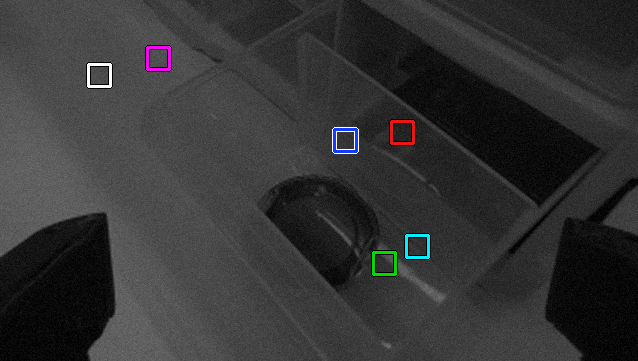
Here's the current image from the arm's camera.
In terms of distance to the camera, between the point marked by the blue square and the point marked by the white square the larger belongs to the point marked by the white square.
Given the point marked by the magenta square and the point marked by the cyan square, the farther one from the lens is the point marked by the magenta square.
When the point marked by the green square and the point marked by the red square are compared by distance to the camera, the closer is the point marked by the red square.
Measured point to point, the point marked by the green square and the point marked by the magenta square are 21.9 cm apart.
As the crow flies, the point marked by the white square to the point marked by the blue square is 20.1 cm.
